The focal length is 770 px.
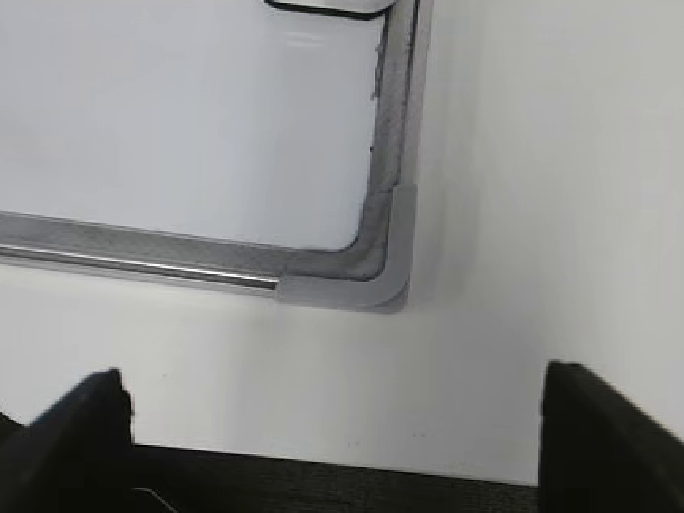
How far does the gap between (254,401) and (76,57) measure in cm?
14.7

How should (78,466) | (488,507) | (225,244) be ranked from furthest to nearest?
(488,507) → (225,244) → (78,466)

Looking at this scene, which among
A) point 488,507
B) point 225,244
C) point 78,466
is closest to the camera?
point 78,466

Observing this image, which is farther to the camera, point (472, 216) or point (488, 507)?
point (488, 507)

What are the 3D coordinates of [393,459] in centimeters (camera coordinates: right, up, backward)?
(1.9, -7.4, -28.3)

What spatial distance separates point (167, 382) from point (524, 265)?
0.141 m

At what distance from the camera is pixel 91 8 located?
303mm

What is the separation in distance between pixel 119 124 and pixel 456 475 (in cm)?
18.1

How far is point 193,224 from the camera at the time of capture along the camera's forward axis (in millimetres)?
286

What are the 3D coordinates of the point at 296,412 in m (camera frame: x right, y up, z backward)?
(-0.017, -0.057, -0.285)

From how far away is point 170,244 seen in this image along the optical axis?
0.283 meters

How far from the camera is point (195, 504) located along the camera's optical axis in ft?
3.121

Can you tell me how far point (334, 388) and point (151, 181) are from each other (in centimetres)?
10.3

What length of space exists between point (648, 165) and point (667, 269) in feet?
0.137

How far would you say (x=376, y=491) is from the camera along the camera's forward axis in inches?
37.83

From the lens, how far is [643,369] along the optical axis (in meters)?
0.291

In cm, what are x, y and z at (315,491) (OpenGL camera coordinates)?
(-3.2, -28.9, -95.7)

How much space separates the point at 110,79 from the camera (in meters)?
0.297

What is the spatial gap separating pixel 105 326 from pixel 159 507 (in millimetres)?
675

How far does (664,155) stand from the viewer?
1.009 ft

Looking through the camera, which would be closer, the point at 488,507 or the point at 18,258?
the point at 18,258

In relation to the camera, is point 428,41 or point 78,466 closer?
point 78,466

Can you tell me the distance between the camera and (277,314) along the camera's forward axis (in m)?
0.291
